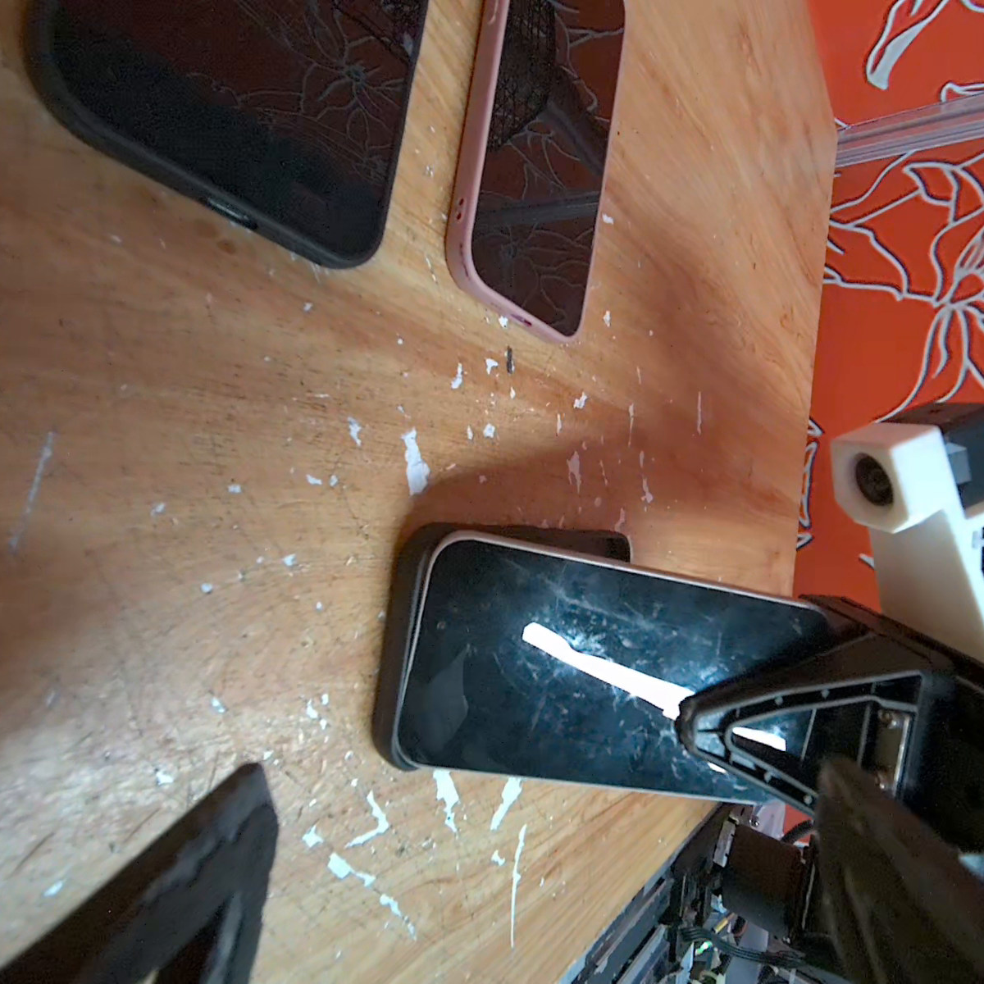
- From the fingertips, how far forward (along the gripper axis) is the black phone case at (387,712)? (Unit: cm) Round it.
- about 6 cm
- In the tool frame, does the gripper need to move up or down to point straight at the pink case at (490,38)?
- up
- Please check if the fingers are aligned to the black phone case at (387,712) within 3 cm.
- no
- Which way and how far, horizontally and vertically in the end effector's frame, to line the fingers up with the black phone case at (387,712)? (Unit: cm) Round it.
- left 5 cm and down 5 cm
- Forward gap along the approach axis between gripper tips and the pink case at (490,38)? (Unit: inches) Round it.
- about 6 in
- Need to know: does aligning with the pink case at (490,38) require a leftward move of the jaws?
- yes
